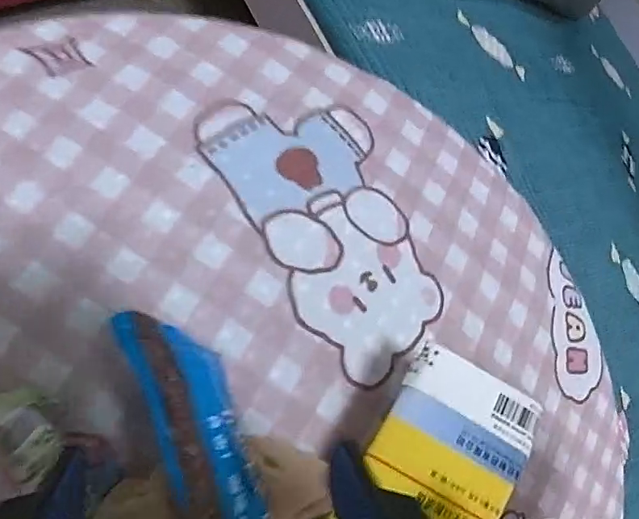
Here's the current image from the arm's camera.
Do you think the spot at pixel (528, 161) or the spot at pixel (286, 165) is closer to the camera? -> spot at pixel (286, 165)
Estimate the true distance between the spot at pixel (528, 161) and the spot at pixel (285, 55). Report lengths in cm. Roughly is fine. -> 65
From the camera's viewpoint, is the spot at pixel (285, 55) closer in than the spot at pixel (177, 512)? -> no
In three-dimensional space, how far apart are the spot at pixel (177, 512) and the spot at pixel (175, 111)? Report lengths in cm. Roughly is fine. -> 16
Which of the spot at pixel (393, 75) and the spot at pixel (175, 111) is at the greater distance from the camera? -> spot at pixel (393, 75)
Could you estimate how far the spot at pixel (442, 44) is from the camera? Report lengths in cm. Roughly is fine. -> 77
